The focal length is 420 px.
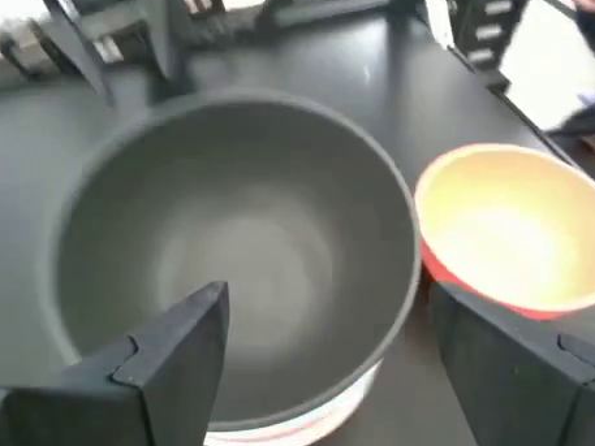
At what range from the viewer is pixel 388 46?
0.54 m

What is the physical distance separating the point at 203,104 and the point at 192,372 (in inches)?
5.54

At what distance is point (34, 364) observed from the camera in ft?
1.03

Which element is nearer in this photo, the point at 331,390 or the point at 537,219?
the point at 331,390

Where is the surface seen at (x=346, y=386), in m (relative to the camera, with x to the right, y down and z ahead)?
(0.018, 0.059, 0.151)

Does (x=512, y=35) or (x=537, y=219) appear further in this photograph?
(x=512, y=35)

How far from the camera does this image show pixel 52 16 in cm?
31.6

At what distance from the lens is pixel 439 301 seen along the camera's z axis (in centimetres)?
10.2

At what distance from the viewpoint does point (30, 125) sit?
46.0 cm

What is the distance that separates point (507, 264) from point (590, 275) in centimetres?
6.3

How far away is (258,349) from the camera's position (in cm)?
19.6

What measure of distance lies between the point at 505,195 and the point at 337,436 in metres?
0.24

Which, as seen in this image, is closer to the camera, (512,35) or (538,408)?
(538,408)

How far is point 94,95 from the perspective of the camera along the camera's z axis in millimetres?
486

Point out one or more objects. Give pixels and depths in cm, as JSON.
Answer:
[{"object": "black bowl", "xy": [238, 272], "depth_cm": 21.4}]

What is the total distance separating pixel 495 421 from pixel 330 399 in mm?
82

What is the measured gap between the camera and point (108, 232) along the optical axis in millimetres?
187

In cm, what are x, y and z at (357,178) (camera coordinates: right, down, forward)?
(2.7, -2.0, 19.4)
